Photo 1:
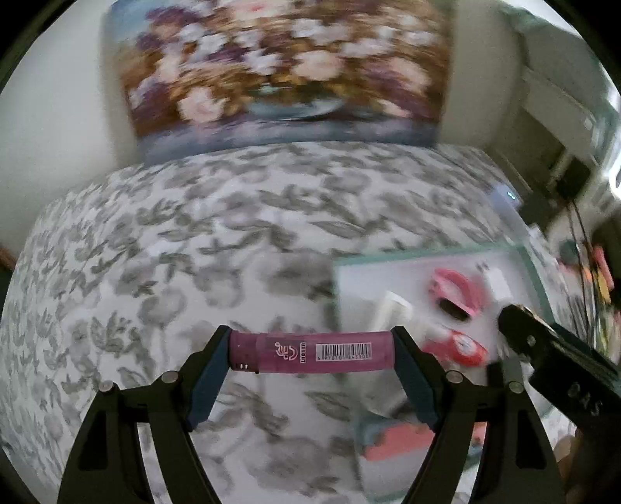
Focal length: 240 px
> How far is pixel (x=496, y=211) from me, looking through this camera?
about 31.4 centimetres
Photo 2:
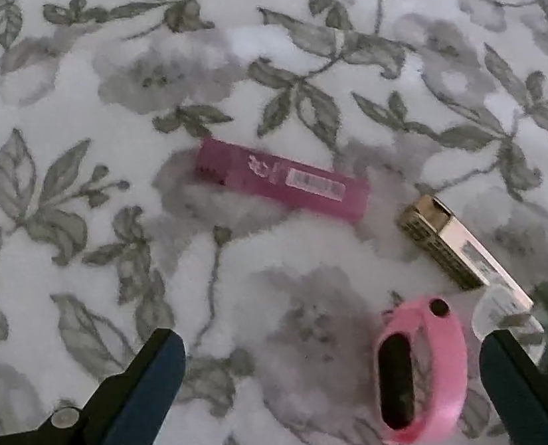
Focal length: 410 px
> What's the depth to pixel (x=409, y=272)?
about 18.7 centimetres
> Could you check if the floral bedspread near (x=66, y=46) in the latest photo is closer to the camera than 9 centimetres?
no
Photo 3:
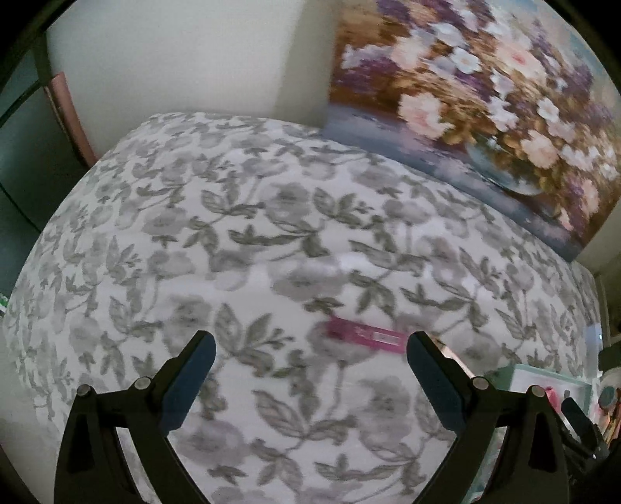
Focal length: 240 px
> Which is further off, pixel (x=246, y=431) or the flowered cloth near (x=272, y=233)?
the flowered cloth near (x=272, y=233)
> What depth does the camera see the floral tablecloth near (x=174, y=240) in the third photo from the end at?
about 27.5 centimetres
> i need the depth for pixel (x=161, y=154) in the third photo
about 35.1 centimetres
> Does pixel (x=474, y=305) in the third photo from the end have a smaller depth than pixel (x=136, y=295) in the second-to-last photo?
no
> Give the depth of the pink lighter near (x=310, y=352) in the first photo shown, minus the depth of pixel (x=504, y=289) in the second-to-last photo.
-4.4 centimetres
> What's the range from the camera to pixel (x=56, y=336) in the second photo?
about 16.2 centimetres
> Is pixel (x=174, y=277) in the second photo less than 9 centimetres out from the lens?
no
